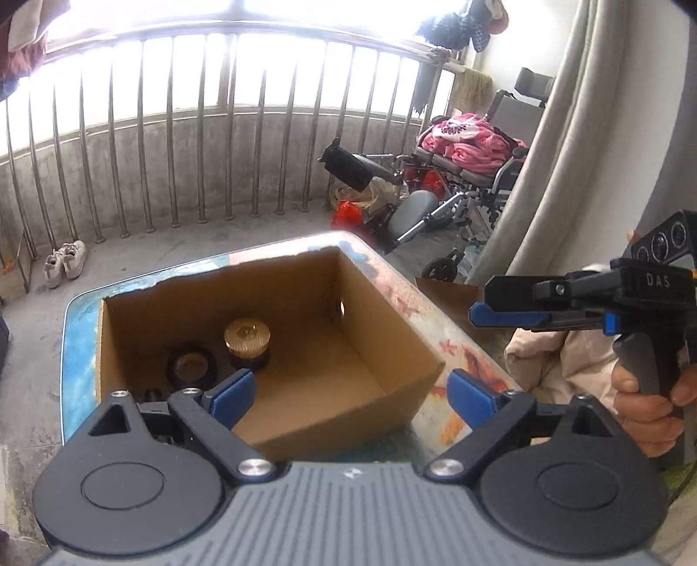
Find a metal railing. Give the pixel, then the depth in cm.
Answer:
(230,130), 139.7 cm

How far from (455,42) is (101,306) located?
1721 millimetres

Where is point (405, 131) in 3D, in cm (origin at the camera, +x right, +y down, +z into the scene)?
(34.3, -102.7, 180.4)

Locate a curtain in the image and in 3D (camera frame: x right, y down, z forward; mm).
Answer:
(562,144), at (757, -544, 880)

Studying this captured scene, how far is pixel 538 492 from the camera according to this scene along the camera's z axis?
0.048 m

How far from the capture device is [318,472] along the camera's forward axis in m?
0.061

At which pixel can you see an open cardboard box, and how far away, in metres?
[382,322], 0.356 metres

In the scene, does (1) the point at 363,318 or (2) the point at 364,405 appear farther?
(1) the point at 363,318

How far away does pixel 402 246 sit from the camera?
1.667 meters

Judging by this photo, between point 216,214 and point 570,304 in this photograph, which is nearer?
point 570,304

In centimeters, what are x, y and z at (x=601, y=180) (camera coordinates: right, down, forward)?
(88.5, -41.2, 83.1)

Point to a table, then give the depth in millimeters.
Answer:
[415, 306], 534 millimeters

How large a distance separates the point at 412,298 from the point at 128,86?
155.3cm

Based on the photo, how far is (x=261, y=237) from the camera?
5.162 feet

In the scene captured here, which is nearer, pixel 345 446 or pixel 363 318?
pixel 345 446

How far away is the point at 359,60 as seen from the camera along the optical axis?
1400 mm

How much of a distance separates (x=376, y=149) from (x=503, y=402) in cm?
196.0

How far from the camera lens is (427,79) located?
1.575 meters

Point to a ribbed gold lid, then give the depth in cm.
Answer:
[247, 338], 37.3 cm

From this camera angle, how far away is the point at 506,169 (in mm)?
1117

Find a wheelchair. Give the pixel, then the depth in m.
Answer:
(461, 183), 1.240 m

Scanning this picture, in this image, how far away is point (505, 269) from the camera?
1199 millimetres

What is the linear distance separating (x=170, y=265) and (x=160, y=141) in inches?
24.93
